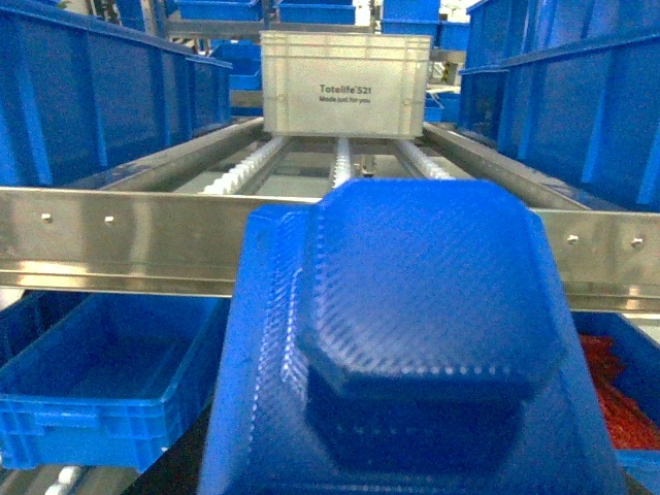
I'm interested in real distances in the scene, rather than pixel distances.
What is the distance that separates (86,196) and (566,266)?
41.9cm

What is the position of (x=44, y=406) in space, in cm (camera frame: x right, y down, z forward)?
(-46.7, 23.7, 65.8)

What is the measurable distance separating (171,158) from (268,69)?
49.3 centimetres

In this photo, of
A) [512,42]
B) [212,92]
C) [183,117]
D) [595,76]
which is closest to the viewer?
[595,76]

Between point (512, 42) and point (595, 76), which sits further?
point (512, 42)

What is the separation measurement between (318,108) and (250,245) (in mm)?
963

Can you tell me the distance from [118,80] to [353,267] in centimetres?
57.9

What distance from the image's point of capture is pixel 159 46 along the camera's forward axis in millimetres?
624

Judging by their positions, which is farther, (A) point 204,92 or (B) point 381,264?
(A) point 204,92

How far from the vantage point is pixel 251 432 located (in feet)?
0.200

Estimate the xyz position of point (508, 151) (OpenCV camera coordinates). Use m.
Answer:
(0.298, -0.188, 0.733)

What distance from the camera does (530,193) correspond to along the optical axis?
47.5 centimetres

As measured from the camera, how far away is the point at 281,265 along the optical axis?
7.5 centimetres

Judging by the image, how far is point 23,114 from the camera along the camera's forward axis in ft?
1.224

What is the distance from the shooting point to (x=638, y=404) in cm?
87.8

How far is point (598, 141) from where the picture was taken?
46.9 cm

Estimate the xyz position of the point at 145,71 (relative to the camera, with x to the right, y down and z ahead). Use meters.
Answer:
(-0.281, -0.270, 0.602)

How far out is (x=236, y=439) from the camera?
0.061 m

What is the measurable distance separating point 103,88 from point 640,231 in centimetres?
57.5

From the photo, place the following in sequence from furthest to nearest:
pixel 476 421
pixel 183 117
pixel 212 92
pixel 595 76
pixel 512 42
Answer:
1. pixel 212 92
2. pixel 512 42
3. pixel 183 117
4. pixel 595 76
5. pixel 476 421

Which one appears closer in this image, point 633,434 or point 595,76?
point 595,76

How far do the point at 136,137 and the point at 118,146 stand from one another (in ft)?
0.196

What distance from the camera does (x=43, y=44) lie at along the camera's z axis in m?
0.380
